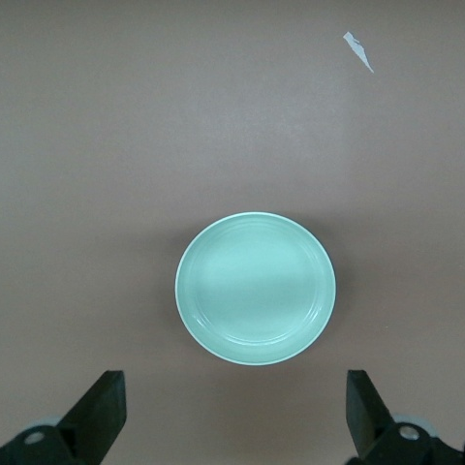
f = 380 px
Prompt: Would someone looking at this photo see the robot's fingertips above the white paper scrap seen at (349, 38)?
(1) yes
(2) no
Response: 2

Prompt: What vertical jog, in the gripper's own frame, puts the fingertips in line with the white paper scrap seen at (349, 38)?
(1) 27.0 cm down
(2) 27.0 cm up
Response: 2

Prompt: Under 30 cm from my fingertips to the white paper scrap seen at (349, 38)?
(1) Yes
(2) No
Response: 2

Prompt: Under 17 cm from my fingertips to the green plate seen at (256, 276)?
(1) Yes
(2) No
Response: 2

